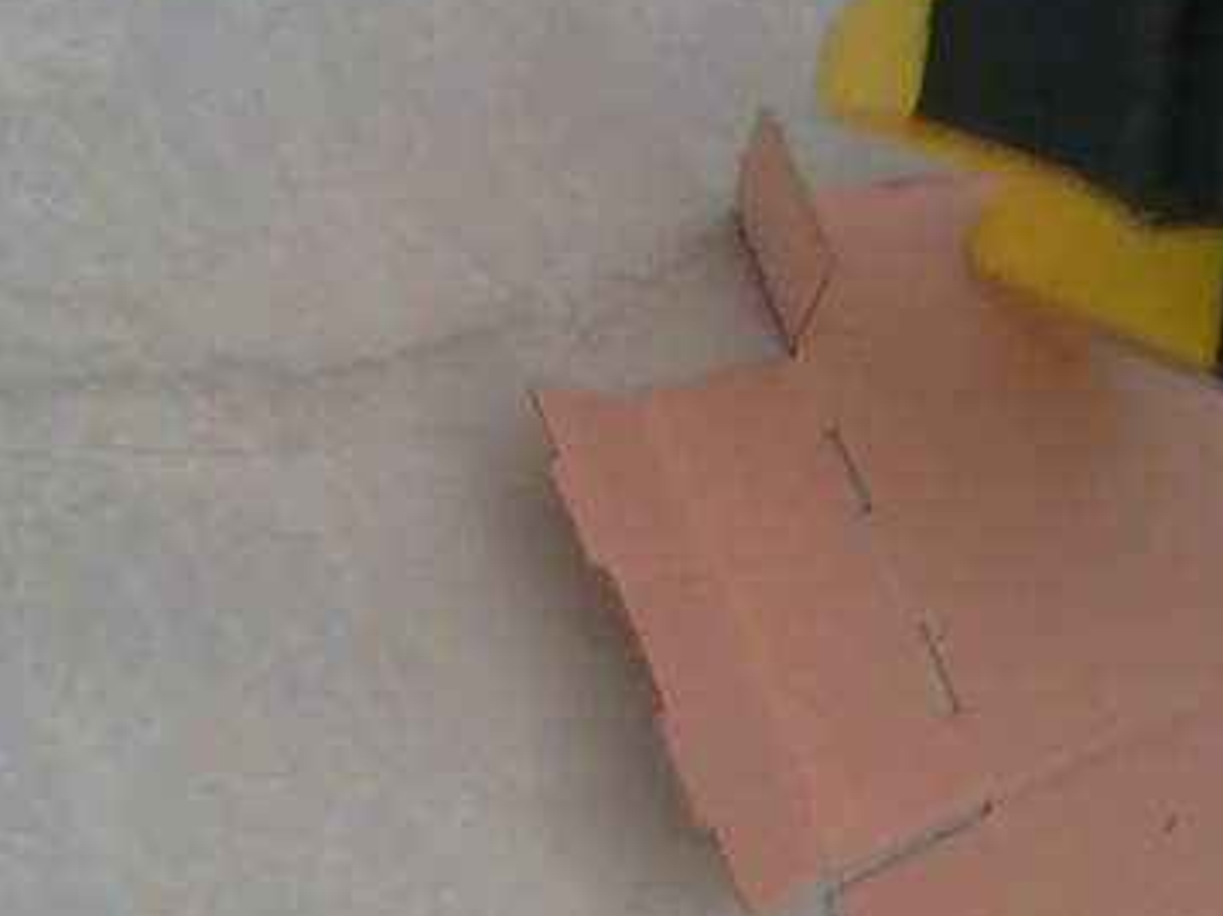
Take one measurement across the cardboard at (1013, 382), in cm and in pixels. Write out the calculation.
Real span ≈ 13.5 cm
Endpoints: (917, 179), (1171, 717)
Span in pixels = √((1171 - 917)² + (717 - 179)²) = 595 px
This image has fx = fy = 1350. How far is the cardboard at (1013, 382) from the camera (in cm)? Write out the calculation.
Depth = focal length · real span / span in pixels = 1350 · 13.5 / 595 = 30.6 cm
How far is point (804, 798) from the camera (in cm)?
24.5
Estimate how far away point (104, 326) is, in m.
0.23
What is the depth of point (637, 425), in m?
0.26
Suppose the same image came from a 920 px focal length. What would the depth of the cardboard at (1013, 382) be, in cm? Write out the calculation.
Depth = focal length · real span / span in pixels = 920 · 13.5 / 595 = 20.9 cm
